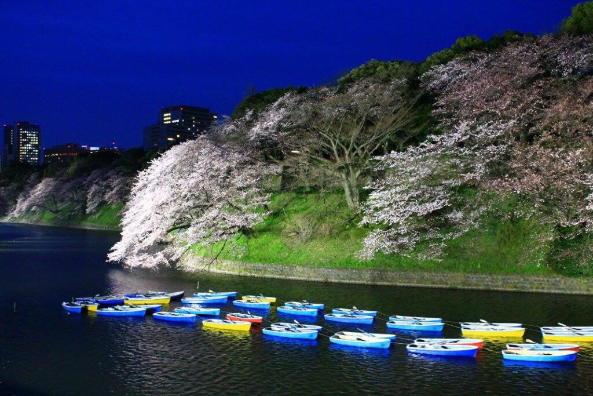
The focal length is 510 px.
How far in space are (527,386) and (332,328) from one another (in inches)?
342

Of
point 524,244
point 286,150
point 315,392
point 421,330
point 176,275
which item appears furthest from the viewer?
point 286,150

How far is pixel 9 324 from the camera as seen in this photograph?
897 inches

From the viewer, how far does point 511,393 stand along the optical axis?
1516cm

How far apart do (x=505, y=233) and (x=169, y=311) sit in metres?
20.1

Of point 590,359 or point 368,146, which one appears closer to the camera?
point 590,359

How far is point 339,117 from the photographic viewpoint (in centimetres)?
3919

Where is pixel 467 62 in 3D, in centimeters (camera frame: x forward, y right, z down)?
(3888, 1305, -1029)

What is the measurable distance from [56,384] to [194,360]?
4.50 meters

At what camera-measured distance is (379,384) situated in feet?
52.0

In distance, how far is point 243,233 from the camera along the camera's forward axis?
3856 centimetres

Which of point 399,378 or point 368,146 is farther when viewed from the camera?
point 368,146

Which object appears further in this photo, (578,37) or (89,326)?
(578,37)

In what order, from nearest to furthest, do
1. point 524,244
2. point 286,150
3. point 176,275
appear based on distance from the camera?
point 524,244 → point 176,275 → point 286,150

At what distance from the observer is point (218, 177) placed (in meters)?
38.3

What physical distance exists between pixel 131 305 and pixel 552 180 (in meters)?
22.9

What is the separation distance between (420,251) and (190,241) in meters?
15.7

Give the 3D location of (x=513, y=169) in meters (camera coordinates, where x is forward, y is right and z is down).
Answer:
(30.23, 12.86, -1.68)

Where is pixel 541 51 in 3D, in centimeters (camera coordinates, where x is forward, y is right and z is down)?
(3466, 1663, -996)

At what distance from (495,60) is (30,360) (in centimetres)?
3385

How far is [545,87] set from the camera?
32.3 m

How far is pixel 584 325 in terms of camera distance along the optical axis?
21703 mm

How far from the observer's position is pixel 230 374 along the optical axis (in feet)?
55.0
